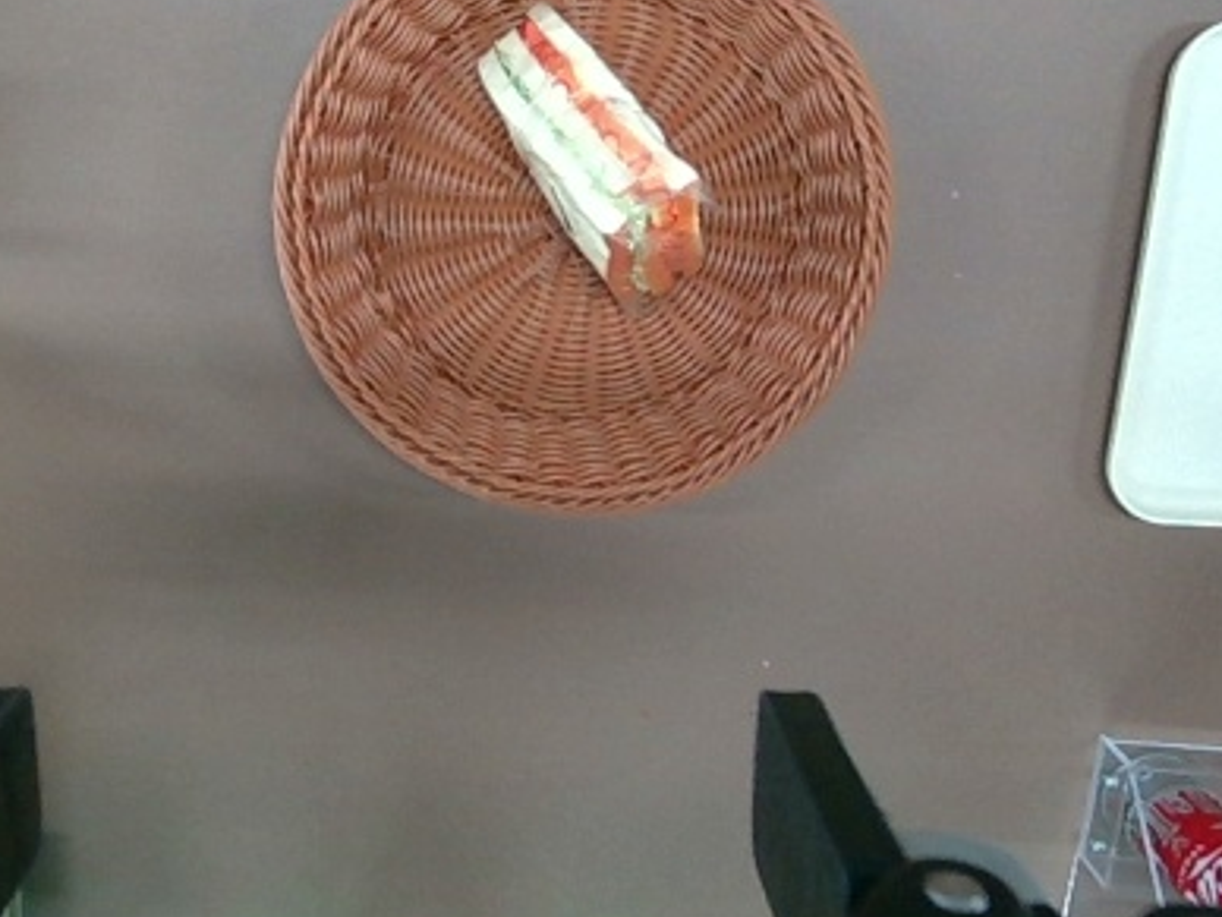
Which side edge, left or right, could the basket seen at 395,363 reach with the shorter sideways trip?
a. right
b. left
b.

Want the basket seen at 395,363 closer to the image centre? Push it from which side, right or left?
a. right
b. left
b.

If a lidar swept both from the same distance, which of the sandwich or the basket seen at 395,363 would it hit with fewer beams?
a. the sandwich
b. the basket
a.

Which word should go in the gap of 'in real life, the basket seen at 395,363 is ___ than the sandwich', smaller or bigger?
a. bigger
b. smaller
a.

